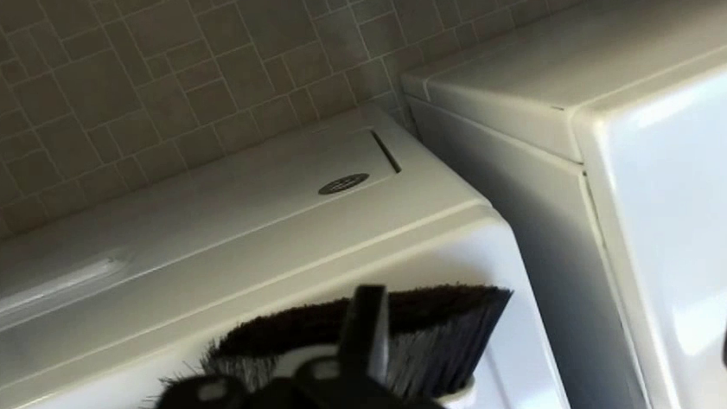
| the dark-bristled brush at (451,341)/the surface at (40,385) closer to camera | The dark-bristled brush at (451,341) |
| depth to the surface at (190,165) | 51 in |
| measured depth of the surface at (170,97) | 50 in |
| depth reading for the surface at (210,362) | 13 in |
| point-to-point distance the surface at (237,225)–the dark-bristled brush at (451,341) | 13 in |
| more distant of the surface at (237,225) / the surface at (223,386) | The surface at (237,225) |
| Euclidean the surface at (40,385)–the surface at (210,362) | 5 in |
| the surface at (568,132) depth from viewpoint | 15 in |
